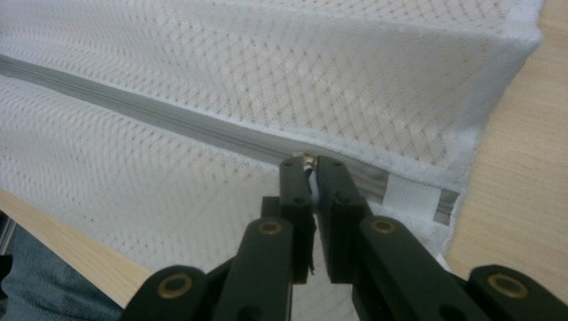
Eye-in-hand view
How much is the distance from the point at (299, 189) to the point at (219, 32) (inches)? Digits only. 5.2
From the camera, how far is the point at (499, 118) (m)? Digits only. 0.130
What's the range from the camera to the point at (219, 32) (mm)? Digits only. 176
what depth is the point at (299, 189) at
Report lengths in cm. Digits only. 8.7
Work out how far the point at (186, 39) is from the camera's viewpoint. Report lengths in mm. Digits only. 181
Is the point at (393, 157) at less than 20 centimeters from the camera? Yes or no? yes
